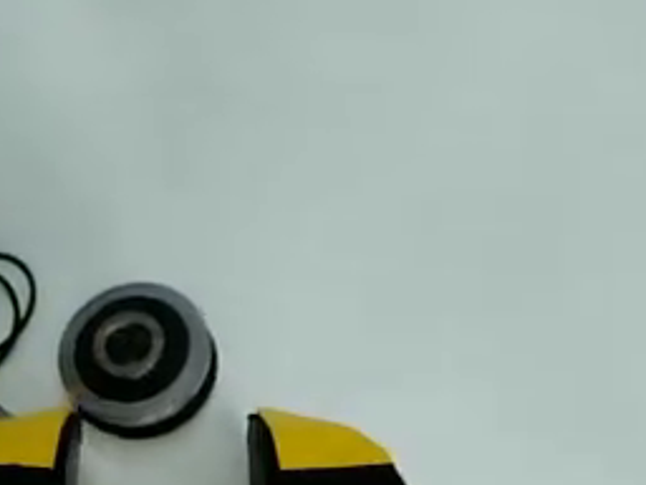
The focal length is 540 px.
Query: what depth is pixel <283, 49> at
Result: 0.240 m.
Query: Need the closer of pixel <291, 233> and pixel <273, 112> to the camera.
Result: Pixel <291, 233>.
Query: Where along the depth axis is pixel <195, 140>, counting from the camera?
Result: 0.204 m.
